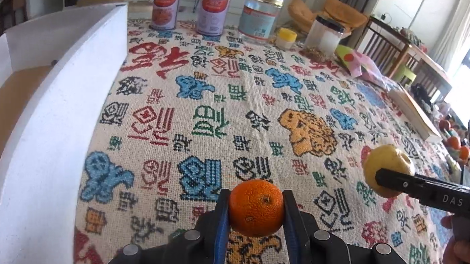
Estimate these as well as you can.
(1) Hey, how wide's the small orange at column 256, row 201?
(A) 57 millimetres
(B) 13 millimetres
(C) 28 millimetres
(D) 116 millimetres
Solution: C
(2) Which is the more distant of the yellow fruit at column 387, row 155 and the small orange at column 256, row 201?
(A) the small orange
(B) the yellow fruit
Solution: B
